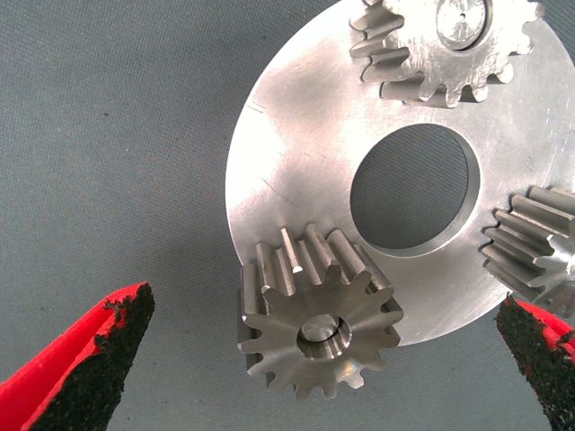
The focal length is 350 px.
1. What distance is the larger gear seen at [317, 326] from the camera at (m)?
Close to 0.112 m.
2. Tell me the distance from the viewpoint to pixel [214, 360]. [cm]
The depth is 15.1 cm.
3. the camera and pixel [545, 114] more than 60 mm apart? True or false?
true
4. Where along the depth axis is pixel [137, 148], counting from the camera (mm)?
118 mm, roughly.
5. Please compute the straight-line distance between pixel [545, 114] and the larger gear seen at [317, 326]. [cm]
Best guess: 11.4 cm.
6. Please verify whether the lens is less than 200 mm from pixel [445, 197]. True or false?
true
